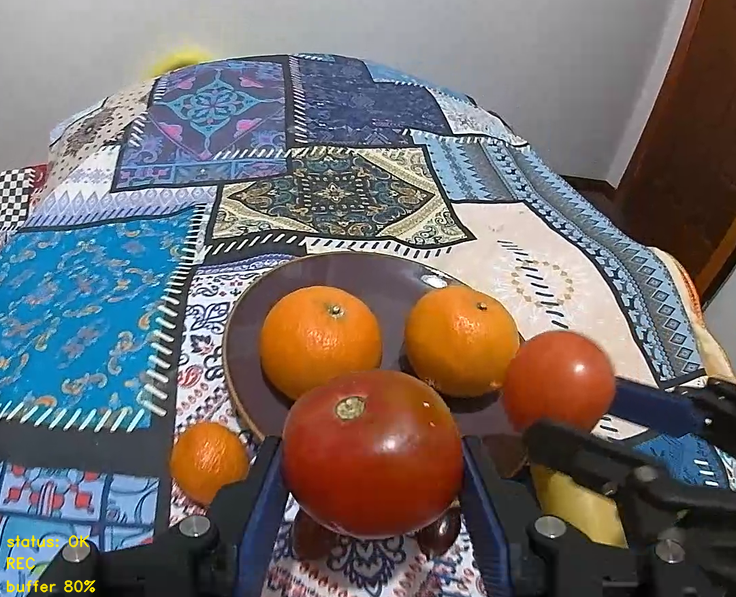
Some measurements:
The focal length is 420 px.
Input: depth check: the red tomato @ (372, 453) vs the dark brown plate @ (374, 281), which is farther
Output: the dark brown plate
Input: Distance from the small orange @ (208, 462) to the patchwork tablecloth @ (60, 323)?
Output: 16.7cm
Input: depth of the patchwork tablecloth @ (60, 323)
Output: 22.8cm
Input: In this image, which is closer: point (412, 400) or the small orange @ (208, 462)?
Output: point (412, 400)
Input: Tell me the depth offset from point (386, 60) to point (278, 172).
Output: -87.5cm
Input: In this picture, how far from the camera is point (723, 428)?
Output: 11.8cm
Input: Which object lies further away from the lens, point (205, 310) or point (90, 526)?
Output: point (205, 310)
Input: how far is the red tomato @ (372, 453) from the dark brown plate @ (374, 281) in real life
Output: 20.9cm
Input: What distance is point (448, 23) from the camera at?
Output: 125.3cm
